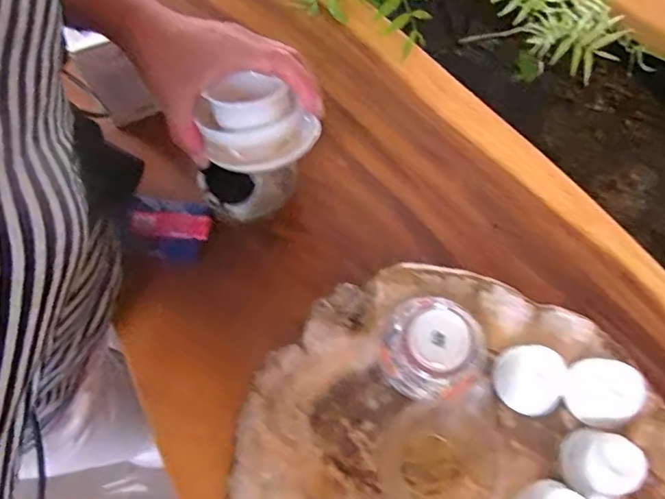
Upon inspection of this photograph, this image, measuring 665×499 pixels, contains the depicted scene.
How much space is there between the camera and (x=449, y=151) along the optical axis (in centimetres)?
59.7

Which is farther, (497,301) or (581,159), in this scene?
(581,159)

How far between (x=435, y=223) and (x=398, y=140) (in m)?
0.109

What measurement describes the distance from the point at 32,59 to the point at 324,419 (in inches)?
12.51

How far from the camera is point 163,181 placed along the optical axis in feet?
1.869

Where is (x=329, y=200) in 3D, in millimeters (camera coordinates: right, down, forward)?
(-3, -51, 574)

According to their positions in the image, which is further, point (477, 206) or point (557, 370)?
point (477, 206)

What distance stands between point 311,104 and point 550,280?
297 mm

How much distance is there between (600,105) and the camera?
2.481ft

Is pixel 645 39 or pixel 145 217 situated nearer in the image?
pixel 145 217

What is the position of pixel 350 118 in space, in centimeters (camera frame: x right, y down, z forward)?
(2.0, -14.8, 62.1)

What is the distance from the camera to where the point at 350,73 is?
2.138 feet

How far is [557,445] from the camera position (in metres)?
0.426

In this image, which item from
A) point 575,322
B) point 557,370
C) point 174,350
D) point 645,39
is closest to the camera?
point 557,370

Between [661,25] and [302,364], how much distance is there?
582 mm

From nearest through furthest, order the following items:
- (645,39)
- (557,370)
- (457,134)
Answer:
(557,370) < (457,134) < (645,39)

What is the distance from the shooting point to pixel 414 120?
24.17 inches

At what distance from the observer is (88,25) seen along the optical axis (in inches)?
15.78

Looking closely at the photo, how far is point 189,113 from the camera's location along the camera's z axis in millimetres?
396

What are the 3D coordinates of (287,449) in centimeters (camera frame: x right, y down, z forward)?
(-3.5, 15.6, 42.7)

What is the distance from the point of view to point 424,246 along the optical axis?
21.67 inches

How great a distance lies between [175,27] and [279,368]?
0.269 m

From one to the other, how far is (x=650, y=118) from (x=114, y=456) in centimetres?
79.5
